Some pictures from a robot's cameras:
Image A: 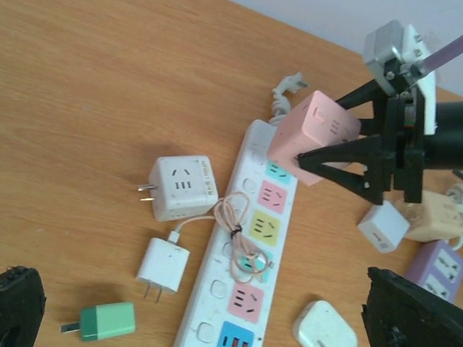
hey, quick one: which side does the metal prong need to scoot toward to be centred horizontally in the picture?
Right
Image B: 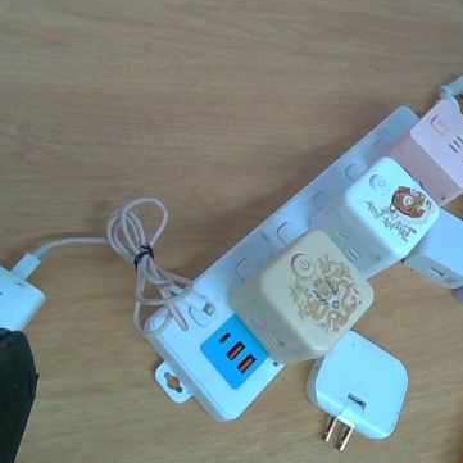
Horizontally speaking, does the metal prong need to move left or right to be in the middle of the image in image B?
Left
